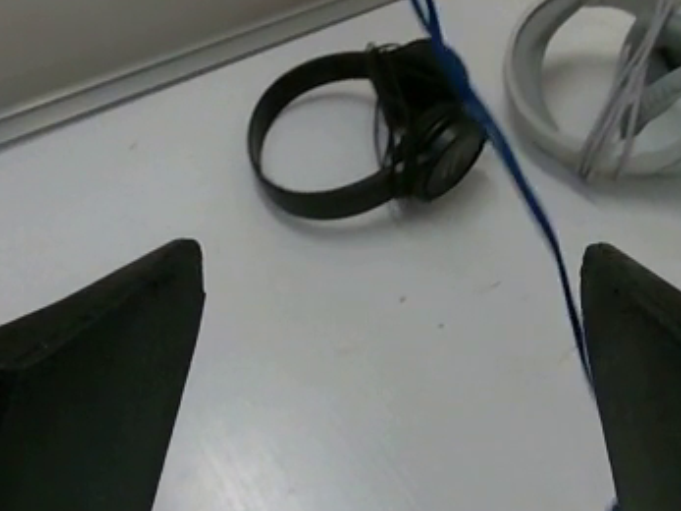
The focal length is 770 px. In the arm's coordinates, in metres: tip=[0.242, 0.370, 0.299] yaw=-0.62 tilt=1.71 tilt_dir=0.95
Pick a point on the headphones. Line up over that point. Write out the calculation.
Headphones: at (432, 132)
Where the gripper would land: below the picture
Gap right in the picture ~ 0.017 m
Gap up in the picture ~ 0.292 m
Picture right, in the arm's axes = (cos(yaw), sin(yaw)) = (cos(-0.62), sin(-0.62)) = (0.814, -0.581)
Picture up, in the arm's axes = (-sin(yaw), cos(yaw)) = (0.581, 0.814)
Move = gap right * picture right + gap up * picture up = 0.017 * (0.814, -0.581) + 0.292 * (0.581, 0.814) = (0.183, 0.228) m
New position = tip + move = (0.242, 0.370) + (0.183, 0.228) = (0.425, 0.598) m
Length of the move = sqrt(0.183**2 + 0.228**2) = 0.292 m
Lined up to begin with (within 0.02 m)? 0.292 >= 0.02, so no
